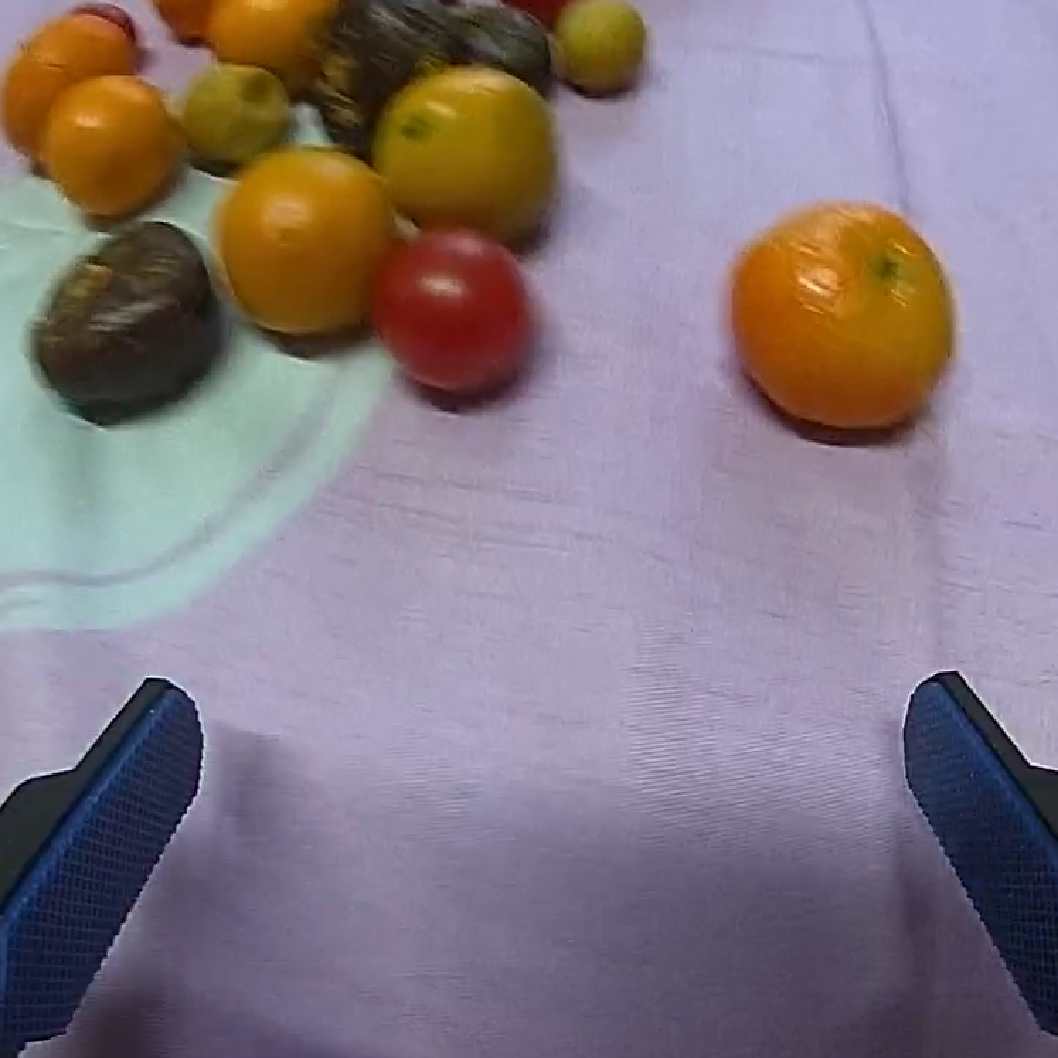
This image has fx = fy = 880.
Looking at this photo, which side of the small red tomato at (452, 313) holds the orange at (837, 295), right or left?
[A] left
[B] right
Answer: B
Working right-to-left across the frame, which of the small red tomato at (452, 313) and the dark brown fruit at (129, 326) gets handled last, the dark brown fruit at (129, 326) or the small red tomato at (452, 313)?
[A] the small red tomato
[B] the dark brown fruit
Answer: B
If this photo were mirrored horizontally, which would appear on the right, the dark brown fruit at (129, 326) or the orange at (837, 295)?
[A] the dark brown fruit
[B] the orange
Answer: A
